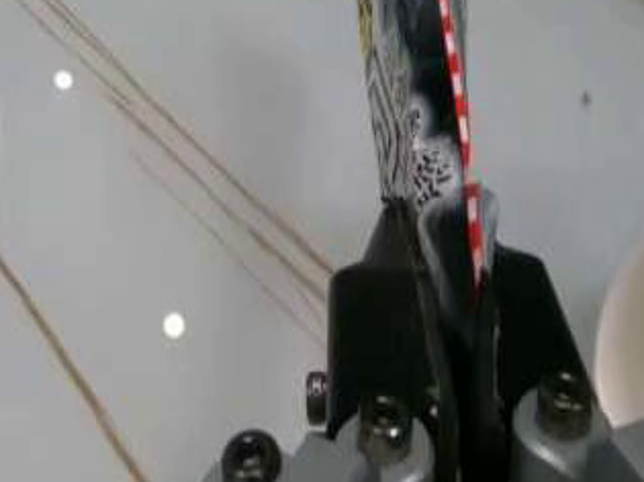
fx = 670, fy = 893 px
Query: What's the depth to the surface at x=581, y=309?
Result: Approximately 0.250 meters.
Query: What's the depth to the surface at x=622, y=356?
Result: Approximately 0.198 meters.
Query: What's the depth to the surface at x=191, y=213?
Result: Approximately 0.239 meters.
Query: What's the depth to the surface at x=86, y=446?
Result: Approximately 0.184 meters.
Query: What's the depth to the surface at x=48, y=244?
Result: Approximately 0.220 meters.
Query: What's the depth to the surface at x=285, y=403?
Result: Approximately 0.204 meters.
